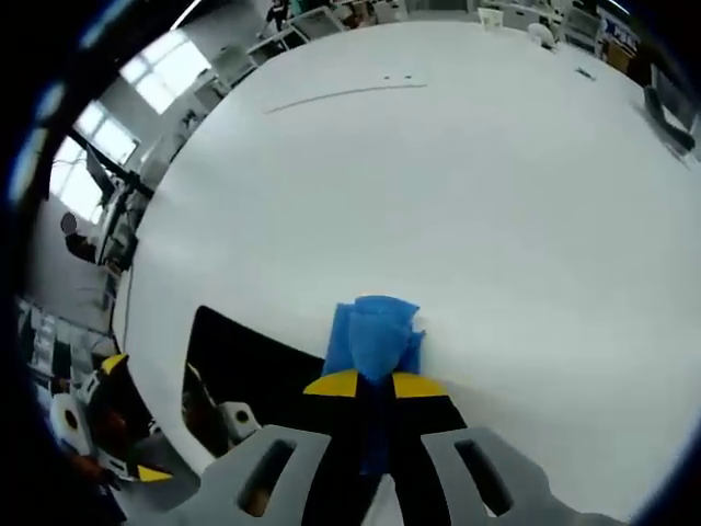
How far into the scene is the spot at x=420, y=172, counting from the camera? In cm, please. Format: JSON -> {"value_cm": 18.7}
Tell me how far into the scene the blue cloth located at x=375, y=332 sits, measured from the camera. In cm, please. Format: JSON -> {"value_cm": 10.7}
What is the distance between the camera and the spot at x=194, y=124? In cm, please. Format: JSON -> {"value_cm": 277.5}
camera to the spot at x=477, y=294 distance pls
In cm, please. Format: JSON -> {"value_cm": 14.1}
